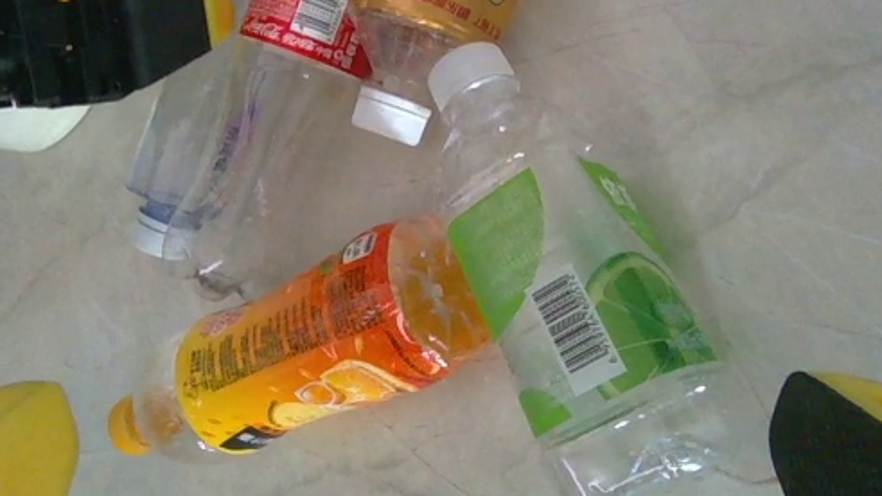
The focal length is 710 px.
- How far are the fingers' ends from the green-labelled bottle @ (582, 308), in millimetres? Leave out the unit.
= 120
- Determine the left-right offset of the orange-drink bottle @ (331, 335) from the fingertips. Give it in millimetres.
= 31 left
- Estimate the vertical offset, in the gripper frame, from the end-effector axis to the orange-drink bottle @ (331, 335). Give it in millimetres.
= 98 down
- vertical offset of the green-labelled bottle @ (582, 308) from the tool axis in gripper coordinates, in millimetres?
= 58 down
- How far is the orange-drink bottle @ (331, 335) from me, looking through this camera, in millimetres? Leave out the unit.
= 251
